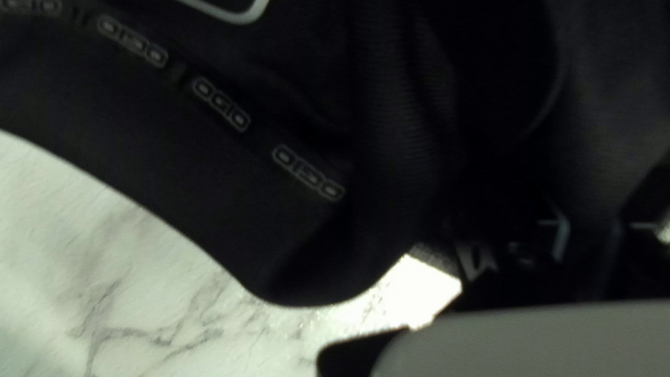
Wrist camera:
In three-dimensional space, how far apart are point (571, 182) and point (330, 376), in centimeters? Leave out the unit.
7.3
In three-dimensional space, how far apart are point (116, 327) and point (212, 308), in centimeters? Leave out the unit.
6.8
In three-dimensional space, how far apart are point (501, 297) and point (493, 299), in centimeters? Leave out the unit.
0.2
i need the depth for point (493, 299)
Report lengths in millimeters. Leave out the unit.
106
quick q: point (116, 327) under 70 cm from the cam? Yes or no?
yes
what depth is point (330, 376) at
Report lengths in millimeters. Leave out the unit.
94
